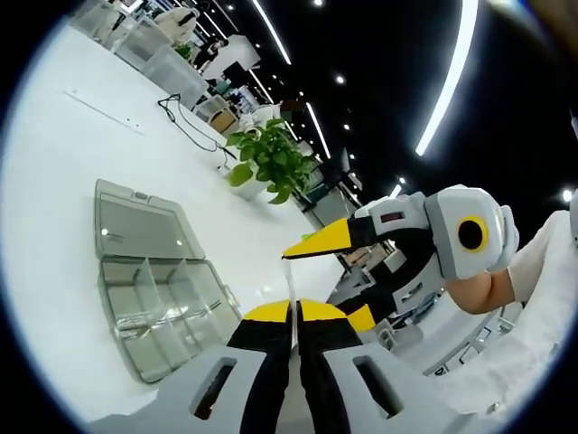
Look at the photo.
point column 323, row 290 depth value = 75 cm
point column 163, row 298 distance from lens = 18 cm
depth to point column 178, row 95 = 54 cm
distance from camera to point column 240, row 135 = 61 cm
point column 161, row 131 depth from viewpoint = 43 cm
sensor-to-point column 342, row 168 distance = 220 cm
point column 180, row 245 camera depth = 24 cm
